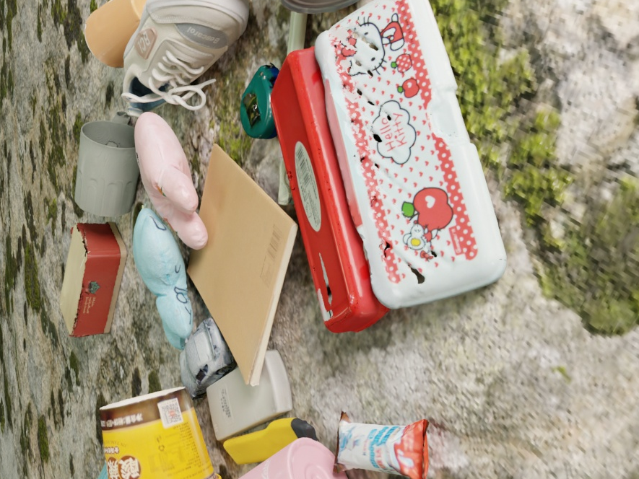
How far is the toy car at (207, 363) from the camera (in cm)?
68.8
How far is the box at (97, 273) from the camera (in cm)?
99.0
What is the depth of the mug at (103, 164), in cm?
88.8
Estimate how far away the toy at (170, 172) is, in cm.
68.9
